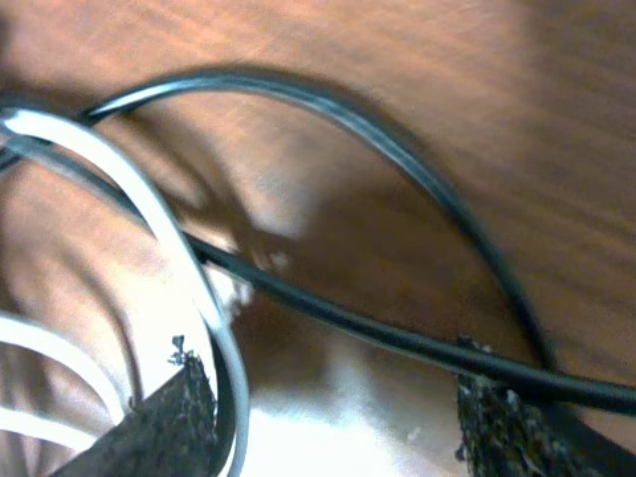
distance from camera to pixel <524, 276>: 9.5 cm
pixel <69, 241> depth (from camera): 10.7 cm
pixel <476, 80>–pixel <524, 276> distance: 4.5 cm
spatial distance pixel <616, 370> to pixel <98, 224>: 12.5 cm
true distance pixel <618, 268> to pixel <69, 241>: 12.8 cm
